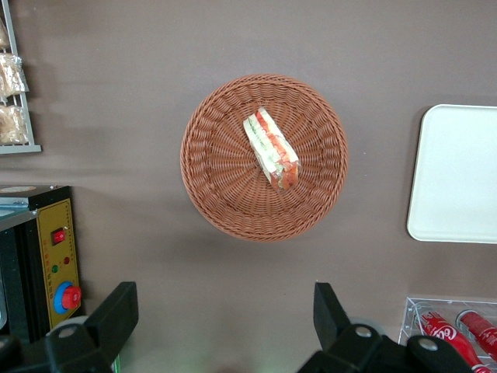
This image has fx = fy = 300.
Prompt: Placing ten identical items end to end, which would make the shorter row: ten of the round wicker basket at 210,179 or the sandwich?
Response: The sandwich.

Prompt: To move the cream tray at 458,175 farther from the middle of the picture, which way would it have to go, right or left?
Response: Right.

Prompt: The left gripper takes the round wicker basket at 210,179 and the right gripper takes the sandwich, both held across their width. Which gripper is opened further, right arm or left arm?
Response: Left arm.

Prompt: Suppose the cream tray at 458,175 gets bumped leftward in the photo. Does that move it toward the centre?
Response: Yes.

